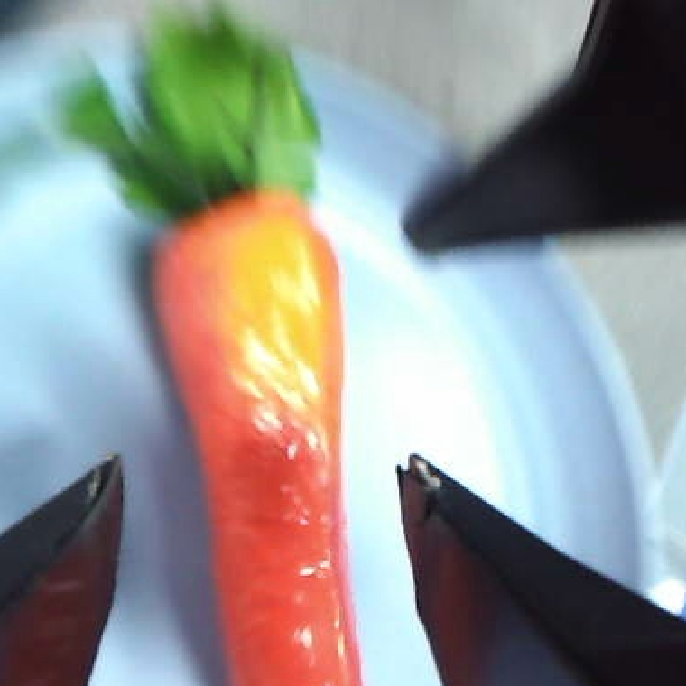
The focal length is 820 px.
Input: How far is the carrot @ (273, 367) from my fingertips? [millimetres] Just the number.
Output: 69
